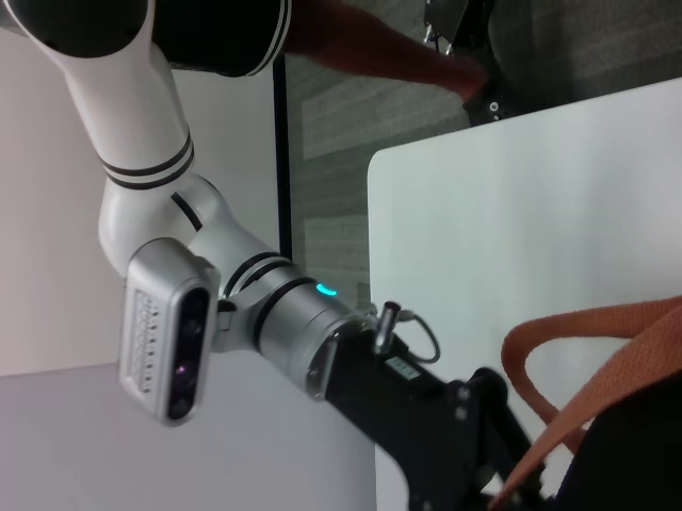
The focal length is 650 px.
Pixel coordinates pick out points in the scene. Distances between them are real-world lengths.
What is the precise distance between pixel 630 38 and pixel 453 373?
1.048 m

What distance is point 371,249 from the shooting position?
0.698 m

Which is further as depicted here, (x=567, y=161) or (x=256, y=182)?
(x=256, y=182)

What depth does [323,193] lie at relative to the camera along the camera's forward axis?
2700mm

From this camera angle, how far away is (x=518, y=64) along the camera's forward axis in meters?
1.612

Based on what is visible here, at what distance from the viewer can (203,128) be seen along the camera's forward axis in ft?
9.130

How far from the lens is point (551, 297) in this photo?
46.7cm

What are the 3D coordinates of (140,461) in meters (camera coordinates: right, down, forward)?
(-0.196, 0.206, 0.663)

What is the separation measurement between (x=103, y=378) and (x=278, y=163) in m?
2.354

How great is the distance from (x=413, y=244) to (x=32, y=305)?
2128 millimetres

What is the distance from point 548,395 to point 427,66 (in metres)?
1.086

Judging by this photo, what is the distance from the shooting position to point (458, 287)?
1.849ft

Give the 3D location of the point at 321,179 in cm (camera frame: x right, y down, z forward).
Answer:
(-5.3, -33.3, 270.8)

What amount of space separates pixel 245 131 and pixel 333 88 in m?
0.533

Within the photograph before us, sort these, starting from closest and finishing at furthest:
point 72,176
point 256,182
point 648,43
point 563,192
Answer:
point 563,192
point 648,43
point 72,176
point 256,182

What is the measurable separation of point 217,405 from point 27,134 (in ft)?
6.493

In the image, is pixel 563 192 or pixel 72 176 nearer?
pixel 563 192

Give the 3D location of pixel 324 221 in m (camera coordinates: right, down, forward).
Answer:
(-0.040, -0.155, 2.713)

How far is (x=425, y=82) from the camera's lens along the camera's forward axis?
1.489m

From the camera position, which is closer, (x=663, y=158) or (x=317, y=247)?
(x=663, y=158)

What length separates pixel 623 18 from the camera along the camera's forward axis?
1.333 meters

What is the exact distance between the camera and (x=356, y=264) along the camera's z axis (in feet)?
8.121

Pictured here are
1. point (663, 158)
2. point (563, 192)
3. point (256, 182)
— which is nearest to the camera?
point (663, 158)
